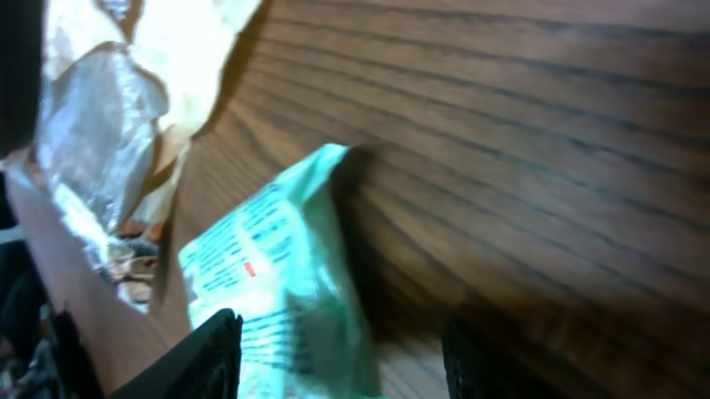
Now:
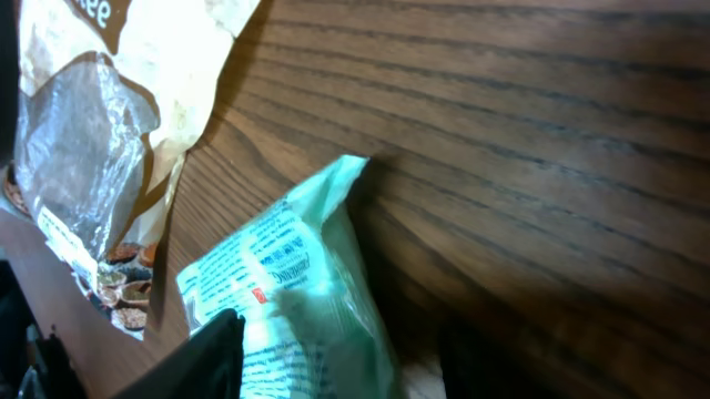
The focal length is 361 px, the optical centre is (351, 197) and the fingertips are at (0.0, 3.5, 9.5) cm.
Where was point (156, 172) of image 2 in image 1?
[164, 155]
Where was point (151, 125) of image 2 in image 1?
[161, 111]
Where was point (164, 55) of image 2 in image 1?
[174, 47]
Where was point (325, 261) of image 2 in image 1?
[306, 237]
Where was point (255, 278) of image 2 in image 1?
[247, 253]
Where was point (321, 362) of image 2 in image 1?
[299, 327]
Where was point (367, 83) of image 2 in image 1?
[351, 78]
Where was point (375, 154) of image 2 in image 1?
[357, 143]
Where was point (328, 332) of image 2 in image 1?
[306, 300]
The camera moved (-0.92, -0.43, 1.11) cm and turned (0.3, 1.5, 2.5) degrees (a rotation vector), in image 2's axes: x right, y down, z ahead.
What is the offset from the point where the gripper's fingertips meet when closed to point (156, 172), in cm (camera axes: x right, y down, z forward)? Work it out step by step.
Same point in image 1: (164, 155)
Lens distortion: small
Without the rotation = (164, 155) rotated by (-0.3, -1.5, -2.5) degrees = (150, 165)
Shift in y = 165 - 172 = -7 px, too small to triangulate
Depth by eye ≈ 17.1 cm
Right of the camera = (x - centre x) × depth / focal length = (156 - 351) × 17.1 / 361 = -9.2 cm
Down from the camera = (y - centre y) × depth / focal length = (172 - 197) × 17.1 / 361 = -1.2 cm
Offset = (right, down, depth) - fingertips = (-9.2, -1.2, 17.1) - (0.0, 3.5, 9.5) = (-9.2, -4.7, 7.6) cm
Between the fingers? no
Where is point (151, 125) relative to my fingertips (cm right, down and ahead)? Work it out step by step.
Same point in image 1: (161, 111)
Lens distortion: small
Without the rotation = (161, 111) rotated by (-0.3, -1.5, -2.5) degrees = (145, 120)
Shift in x = 145 - 151 = -6 px, too small to triangulate
Depth by eye ≈ 15.4 cm
Right of the camera = (x - centre x) × depth / focal length = (151 - 351) × 15.4 / 361 = -8.5 cm
Down from the camera = (y - centre y) × depth / focal length = (125 - 197) × 15.4 / 361 = -3.1 cm
Offset = (right, down, depth) - fingertips = (-8.5, -3.1, 15.4) - (0.0, 3.5, 9.5) = (-8.5, -6.6, 5.9) cm
Between the fingers? no
